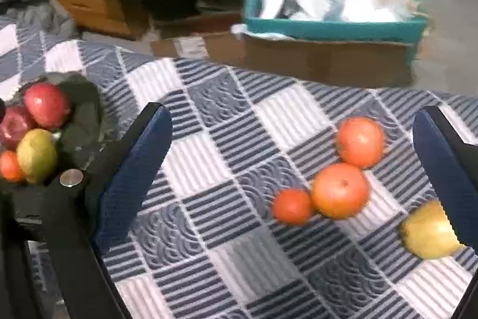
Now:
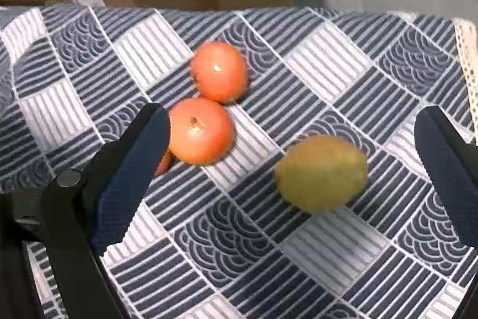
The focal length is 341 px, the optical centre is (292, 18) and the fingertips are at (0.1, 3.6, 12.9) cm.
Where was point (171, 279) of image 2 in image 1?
[302, 313]
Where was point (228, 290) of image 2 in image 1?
out of view
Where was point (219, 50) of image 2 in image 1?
[367, 125]
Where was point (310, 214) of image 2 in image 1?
[422, 261]
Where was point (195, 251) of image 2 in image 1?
[326, 289]
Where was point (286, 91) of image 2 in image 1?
[408, 161]
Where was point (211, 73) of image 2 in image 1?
[358, 143]
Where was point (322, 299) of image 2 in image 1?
out of view
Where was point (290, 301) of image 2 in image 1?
out of view
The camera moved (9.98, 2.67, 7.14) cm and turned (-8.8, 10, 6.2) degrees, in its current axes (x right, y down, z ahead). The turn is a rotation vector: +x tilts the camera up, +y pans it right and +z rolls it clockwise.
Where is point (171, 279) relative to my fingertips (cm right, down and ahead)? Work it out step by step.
In image 1: (302, 313)
Lens distortion: too large to triangulate
Depth by eye ≈ 22.3 cm
Right of the camera ≈ -10.7 cm
Down from the camera ≈ 23.2 cm
From the fingertips = (right, down, depth) - fingertips = (-10.7, 23.2, 22.3) - (0.1, 3.6, 12.9) = (-10.8, 19.6, 9.4) cm
Between the fingers? no
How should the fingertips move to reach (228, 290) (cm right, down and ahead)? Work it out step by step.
In image 1: out of view, so can't triangulate
Depth by eye ≈ 22.3 cm
Right of the camera ≈ -5.5 cm
Down from the camera ≈ 23.7 cm
From the fingertips = (right, down, depth) - fingertips = (-5.5, 23.7, 22.3) - (0.1, 3.6, 12.9) = (-5.6, 20.1, 9.4) cm
Between the fingers? no
